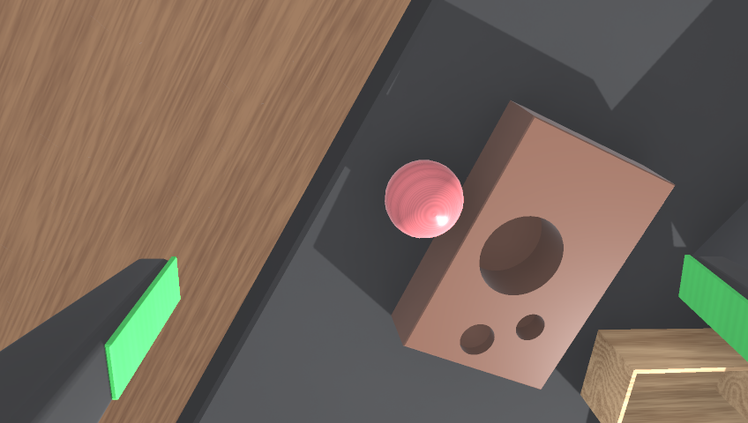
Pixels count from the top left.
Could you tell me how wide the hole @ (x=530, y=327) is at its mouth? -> 13 mm
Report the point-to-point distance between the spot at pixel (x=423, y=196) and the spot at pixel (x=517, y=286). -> 68 mm
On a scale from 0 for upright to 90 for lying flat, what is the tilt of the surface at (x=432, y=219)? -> 81 degrees
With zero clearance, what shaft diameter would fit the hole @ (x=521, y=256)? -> 36 mm
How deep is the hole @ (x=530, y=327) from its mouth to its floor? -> 10 mm
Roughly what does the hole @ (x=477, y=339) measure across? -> 15 mm
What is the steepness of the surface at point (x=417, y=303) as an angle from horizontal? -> 90 degrees
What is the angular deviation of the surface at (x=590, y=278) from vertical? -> 90 degrees
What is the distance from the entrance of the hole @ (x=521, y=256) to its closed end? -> 22 mm
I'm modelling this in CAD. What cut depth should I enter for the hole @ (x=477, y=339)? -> 5 mm
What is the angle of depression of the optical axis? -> 64 degrees
